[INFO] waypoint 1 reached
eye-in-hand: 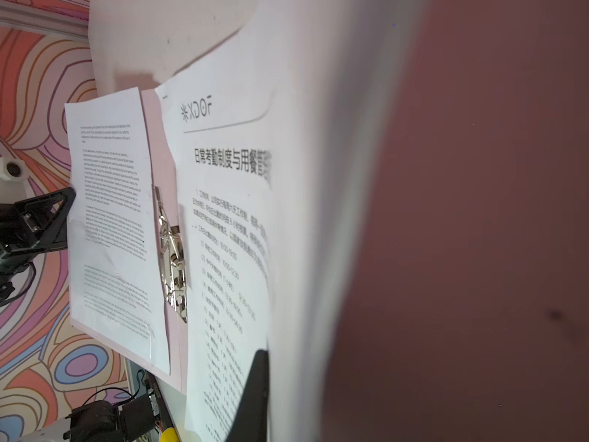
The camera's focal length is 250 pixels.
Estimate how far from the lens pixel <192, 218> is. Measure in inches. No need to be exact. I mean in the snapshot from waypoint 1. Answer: 6
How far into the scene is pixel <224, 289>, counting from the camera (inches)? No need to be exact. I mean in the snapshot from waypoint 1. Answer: 5
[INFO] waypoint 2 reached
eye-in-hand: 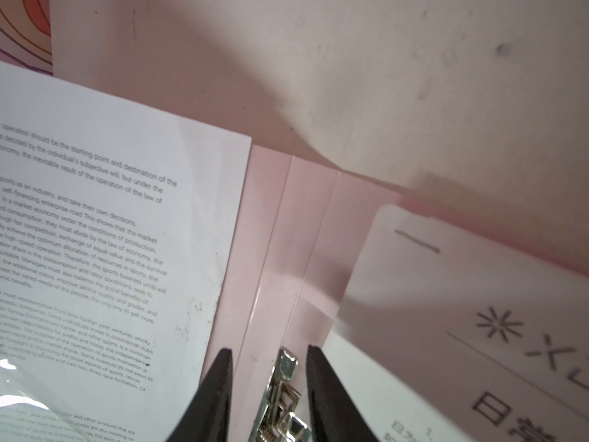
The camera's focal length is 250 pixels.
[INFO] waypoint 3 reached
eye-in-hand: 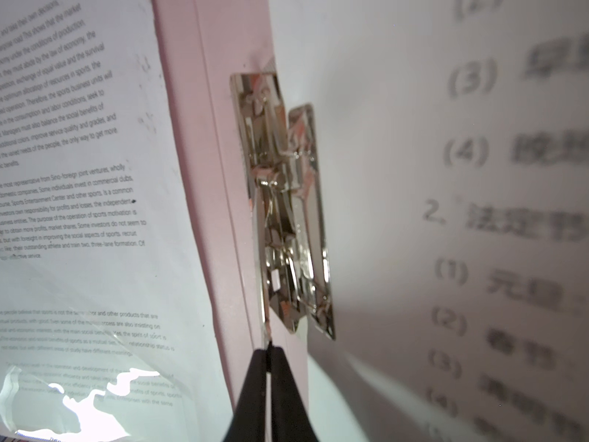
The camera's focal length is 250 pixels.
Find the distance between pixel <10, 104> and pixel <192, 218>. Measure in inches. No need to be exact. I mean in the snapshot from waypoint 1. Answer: 27
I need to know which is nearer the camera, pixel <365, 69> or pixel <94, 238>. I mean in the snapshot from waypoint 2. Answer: pixel <365, 69>
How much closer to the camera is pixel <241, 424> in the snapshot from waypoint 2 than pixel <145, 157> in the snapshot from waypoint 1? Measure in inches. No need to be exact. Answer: 3
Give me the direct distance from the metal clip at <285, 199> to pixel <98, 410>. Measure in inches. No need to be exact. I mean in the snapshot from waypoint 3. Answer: 8
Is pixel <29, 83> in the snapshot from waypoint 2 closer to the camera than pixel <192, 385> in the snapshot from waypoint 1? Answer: yep
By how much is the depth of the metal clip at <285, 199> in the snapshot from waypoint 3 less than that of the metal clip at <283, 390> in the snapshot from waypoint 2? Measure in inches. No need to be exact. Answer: 2
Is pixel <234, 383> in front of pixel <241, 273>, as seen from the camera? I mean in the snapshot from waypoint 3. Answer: nope
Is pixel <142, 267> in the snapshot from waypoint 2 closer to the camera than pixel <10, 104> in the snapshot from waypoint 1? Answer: yep
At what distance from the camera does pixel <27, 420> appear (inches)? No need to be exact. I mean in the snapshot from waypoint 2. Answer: 6
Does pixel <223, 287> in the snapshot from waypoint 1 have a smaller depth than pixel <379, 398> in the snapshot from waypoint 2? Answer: nope
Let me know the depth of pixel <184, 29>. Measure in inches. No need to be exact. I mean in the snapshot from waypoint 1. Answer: 5
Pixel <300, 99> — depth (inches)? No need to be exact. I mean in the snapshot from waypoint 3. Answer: 3
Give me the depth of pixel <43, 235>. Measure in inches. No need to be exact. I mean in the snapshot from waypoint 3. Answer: 5
